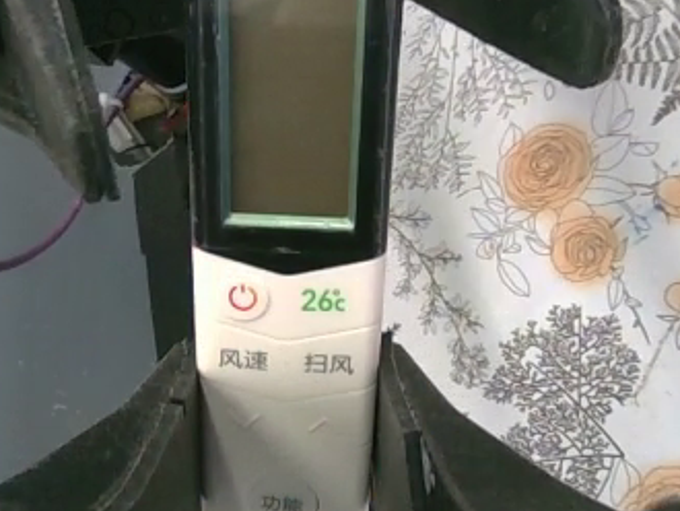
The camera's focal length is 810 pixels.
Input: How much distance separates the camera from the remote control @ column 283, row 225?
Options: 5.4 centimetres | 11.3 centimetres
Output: 11.3 centimetres
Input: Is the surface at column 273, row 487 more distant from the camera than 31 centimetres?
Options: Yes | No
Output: No
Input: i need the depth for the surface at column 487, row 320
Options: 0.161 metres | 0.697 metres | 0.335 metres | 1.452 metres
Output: 0.335 metres
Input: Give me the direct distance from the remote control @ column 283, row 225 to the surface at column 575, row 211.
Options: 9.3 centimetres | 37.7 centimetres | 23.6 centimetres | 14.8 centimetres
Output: 23.6 centimetres
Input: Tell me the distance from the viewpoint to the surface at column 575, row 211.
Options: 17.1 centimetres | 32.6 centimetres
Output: 32.6 centimetres
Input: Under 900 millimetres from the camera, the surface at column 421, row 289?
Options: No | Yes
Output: Yes
